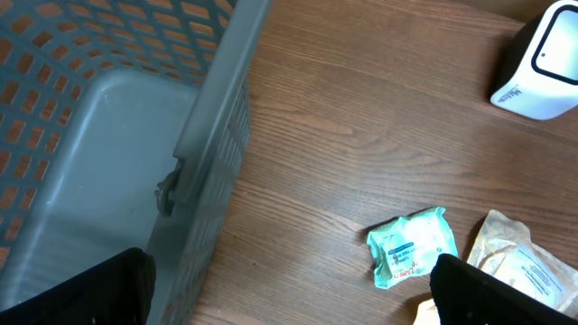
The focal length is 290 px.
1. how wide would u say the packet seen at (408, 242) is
Roughly 10.4 centimeters
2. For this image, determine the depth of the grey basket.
Roughly 39.6 centimeters
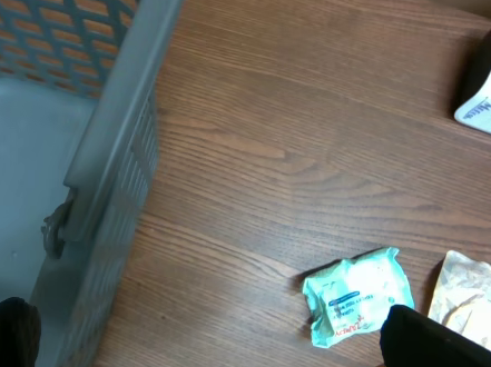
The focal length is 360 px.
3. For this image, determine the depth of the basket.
Roughly 40.2 centimeters
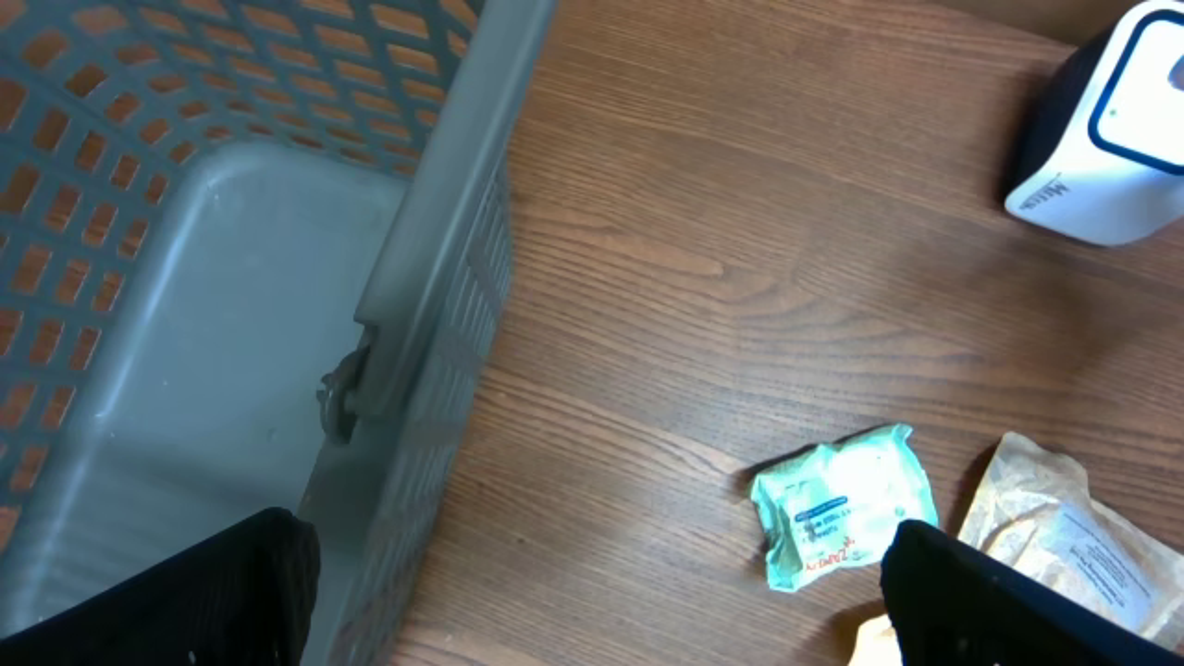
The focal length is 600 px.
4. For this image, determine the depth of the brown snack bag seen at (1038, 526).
Roughly 36.0 centimeters
